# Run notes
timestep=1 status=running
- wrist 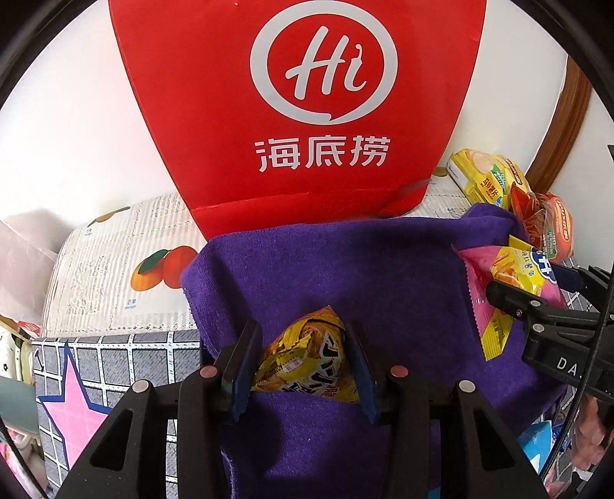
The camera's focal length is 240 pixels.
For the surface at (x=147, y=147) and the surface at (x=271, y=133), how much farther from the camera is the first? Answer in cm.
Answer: approx. 7.3 centimetres
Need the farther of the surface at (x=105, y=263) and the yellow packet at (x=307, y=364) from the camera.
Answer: the surface at (x=105, y=263)
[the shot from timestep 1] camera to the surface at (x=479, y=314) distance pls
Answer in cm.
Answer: approx. 16.0 centimetres
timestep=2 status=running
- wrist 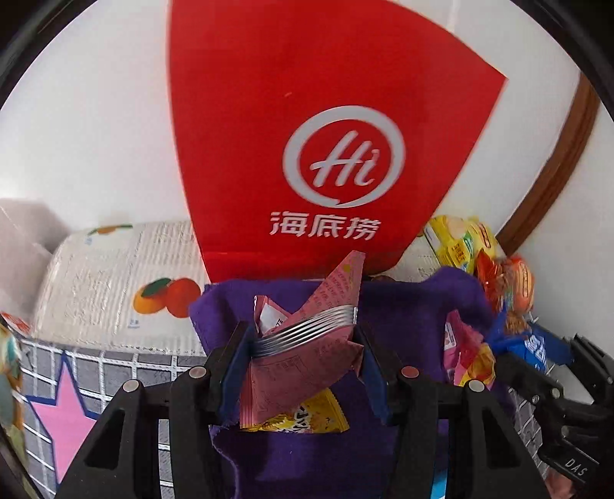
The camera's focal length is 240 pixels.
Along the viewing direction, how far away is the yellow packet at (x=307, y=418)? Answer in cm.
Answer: approx. 13.3 centimetres
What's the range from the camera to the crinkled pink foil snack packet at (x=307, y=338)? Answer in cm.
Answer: approx. 9.4 centimetres
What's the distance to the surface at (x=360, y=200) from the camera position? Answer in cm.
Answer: approx. 17.5 centimetres
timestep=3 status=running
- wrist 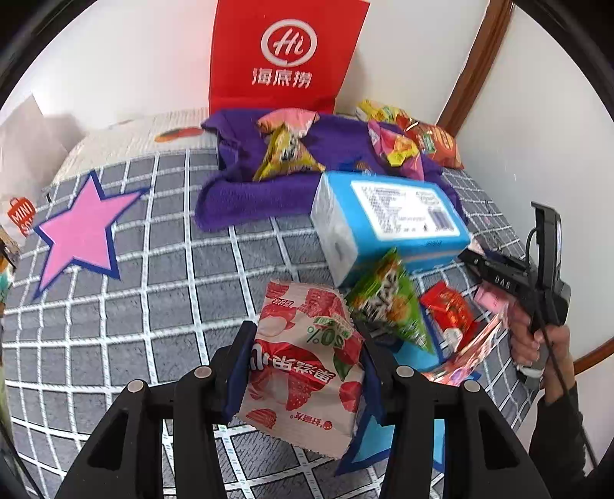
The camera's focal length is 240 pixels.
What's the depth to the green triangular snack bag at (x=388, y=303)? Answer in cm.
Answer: approx. 15.8 centimetres
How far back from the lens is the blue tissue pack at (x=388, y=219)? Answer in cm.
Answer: approx. 18.0 centimetres
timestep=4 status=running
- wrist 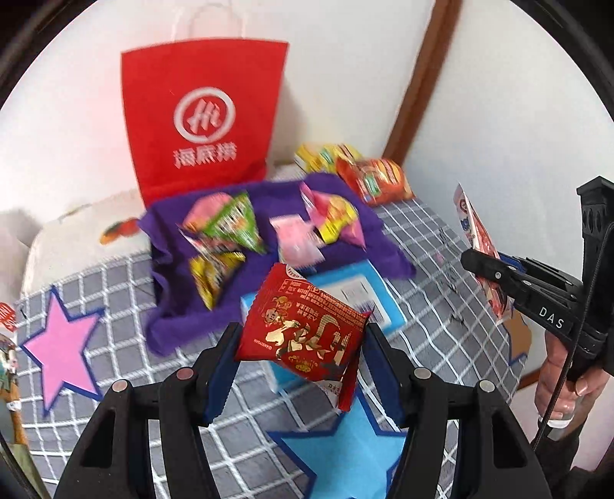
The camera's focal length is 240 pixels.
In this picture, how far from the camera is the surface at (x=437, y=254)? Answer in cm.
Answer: approx. 40.8 centimetres
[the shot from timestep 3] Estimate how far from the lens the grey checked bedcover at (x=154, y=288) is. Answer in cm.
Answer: approx. 16.2 centimetres
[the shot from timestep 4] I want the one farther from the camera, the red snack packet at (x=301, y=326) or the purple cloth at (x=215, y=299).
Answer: the purple cloth
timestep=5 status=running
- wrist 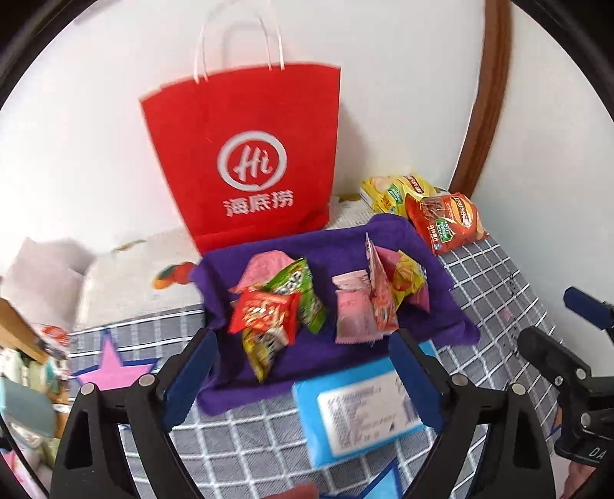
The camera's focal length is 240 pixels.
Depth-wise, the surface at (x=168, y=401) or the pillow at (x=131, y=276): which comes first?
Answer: the surface at (x=168, y=401)
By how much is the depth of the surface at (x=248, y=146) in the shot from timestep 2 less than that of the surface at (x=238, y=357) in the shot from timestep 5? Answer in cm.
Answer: 13.7 centimetres
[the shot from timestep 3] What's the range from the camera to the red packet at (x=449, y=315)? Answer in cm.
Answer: approx. 18.8 centimetres
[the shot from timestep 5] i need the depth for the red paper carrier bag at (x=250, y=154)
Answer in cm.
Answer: approx. 25.1 centimetres
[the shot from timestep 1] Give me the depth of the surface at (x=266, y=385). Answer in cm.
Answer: approx. 9.7 centimetres
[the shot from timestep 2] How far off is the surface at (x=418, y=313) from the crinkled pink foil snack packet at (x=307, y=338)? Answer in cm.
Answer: approx. 21.1 centimetres
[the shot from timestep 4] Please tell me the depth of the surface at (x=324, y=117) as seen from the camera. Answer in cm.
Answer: approx. 48.0 centimetres
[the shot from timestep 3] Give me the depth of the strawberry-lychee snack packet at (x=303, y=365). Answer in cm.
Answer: approx. 8.4 centimetres
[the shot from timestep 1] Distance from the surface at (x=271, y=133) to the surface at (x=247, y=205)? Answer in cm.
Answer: approx. 6.7 centimetres
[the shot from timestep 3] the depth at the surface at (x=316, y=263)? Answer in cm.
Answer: approx. 21.2 centimetres
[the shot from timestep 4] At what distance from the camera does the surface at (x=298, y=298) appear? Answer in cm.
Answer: approx. 10.5 centimetres
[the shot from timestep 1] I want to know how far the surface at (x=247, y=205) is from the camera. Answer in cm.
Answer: approx. 18.4 centimetres
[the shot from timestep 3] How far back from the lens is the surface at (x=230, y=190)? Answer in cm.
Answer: approx. 19.1 centimetres
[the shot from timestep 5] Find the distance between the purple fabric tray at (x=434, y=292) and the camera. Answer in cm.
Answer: approx. 30.0 centimetres
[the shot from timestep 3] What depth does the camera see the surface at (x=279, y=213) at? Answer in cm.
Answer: approx. 22.6 centimetres
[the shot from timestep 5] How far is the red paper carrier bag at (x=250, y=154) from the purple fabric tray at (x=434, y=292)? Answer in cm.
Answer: approx. 30.7 centimetres
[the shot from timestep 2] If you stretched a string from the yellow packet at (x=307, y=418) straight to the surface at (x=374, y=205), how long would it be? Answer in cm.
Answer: approx. 16.7 centimetres
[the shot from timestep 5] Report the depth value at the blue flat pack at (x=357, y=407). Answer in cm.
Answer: approx. 18.2 centimetres
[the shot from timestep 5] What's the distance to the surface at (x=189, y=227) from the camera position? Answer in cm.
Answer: approx. 31.1 centimetres
